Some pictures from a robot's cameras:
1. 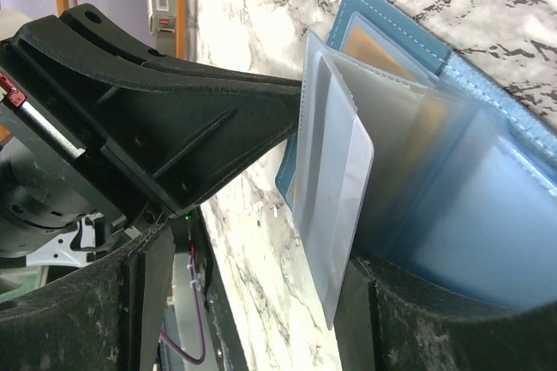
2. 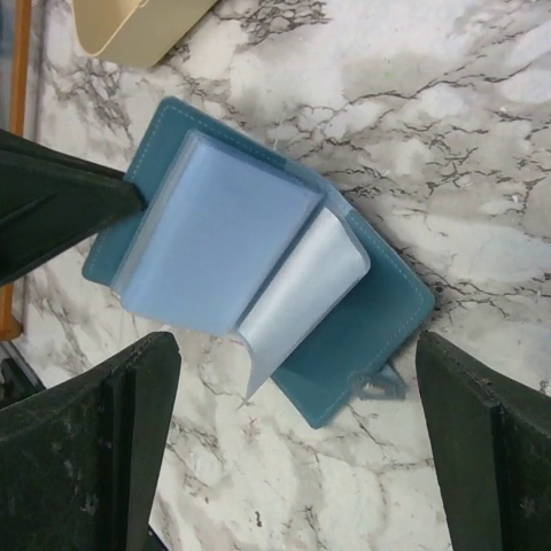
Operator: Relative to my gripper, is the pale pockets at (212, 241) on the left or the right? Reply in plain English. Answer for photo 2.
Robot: Horizontally, the pale pockets at (212, 241) is offset from the gripper to the left.
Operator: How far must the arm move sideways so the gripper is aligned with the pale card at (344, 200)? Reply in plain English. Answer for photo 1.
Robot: The arm's lateral step to align the jaws with the pale card at (344, 200) is 0.029 m to the right.
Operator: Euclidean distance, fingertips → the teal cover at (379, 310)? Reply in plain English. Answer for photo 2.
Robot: From the fingertips, the distance to the teal cover at (379, 310) comes to 0.087 m.
